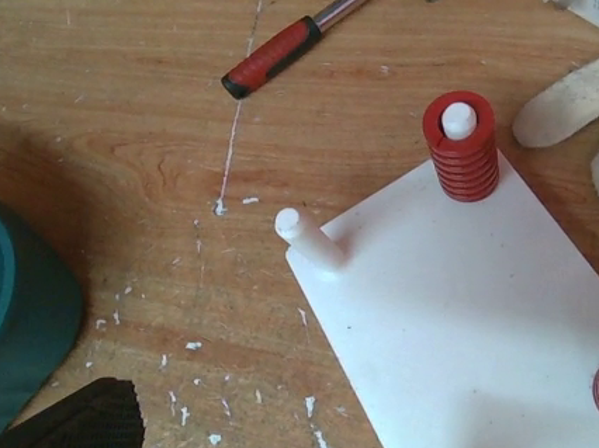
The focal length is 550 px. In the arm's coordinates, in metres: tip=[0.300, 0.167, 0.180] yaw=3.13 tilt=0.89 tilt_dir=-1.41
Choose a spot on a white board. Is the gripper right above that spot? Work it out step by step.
White board: at (477, 315)
Going straight down, the gripper lands at: (458, 429)
Offset right in the picture ≈ 0.011 m
Offset up in the picture ≈ 0.048 m
Picture right, in the arm's axes = (cos(yaw), sin(yaw)) = (cos(3.13), sin(3.13)) = (-1.000, 0.012)
Picture up, in the arm's axes = (-sin(yaw), cos(yaw)) = (-0.012, -1.000)
Move = offset right * picture right + offset up * picture up = 0.011 * (-1.000, 0.012) + 0.048 * (-0.012, -1.000) = (-0.012, -0.048) m
Target = tip + move = (0.300, 0.167) + (-0.012, -0.048) = (0.288, 0.119) m
Length of the move = sqrt((-0.012)^2 + (-0.048)^2) = 0.049 m
Lined up (within 0.02 m)? 0.049 >= 0.02, so no
